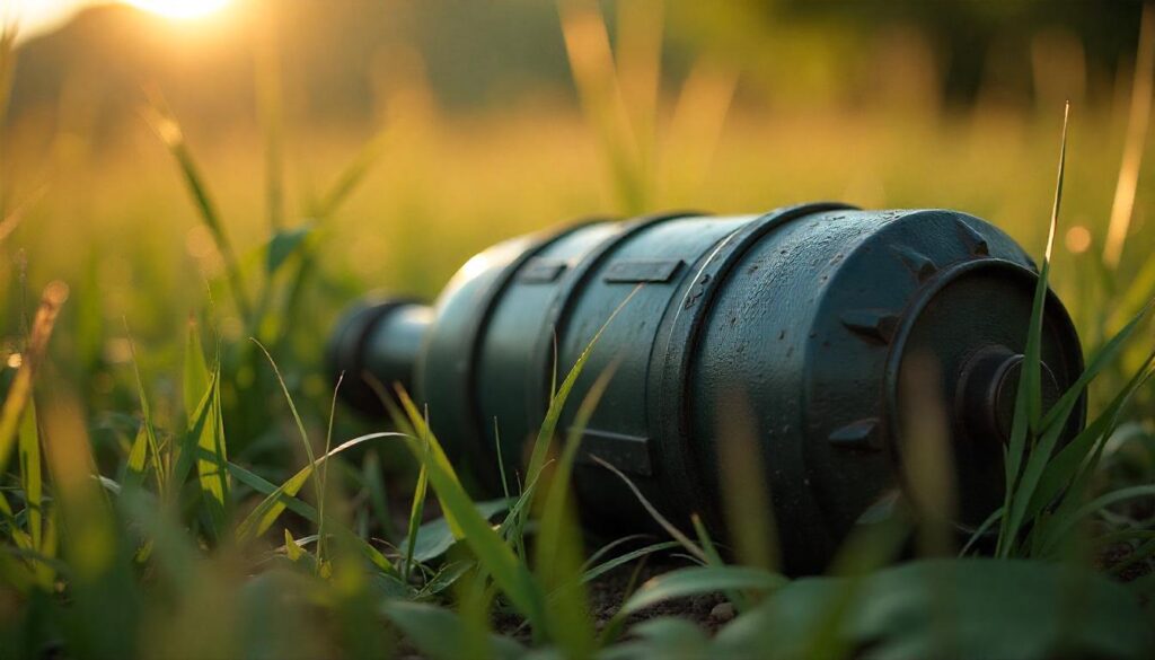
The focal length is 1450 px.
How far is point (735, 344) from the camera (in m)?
0.42
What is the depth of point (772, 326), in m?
0.42
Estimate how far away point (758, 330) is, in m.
0.42
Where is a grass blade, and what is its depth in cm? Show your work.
Location: (1030, 383)
Endpoints: (1006, 556), (1068, 102)
Size in pixels = √((1068 − 1006)² + (556 − 102)²) = 458 px
Real size ≈ 12.6 cm
Distance from the camera = focal length × real size ÷ size in pixels = 1450 × 12.6 ÷ 458 = 39.9 cm
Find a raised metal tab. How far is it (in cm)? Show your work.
Location: (617, 451)
Endpoints: (581, 441), (651, 462)
Size in pixels = √((651 − 581)² + (462 − 441)²) = 73 px
Real size ≈ 2.3 cm
Distance from the camera = focal length × real size ÷ size in pixels = 1450 × 2.3 ÷ 73 = 45.7 cm
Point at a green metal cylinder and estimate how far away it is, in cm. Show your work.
Location: (728, 360)
Endpoints: (335, 360), (1079, 354)
Size in pixels = √((1079 − 335)² + (360 − 354)²) = 744 px
Real size ≈ 22.2 cm
Distance from the camera = focal length × real size ÷ size in pixels = 1450 × 22.2 ÷ 744 = 43.3 cm
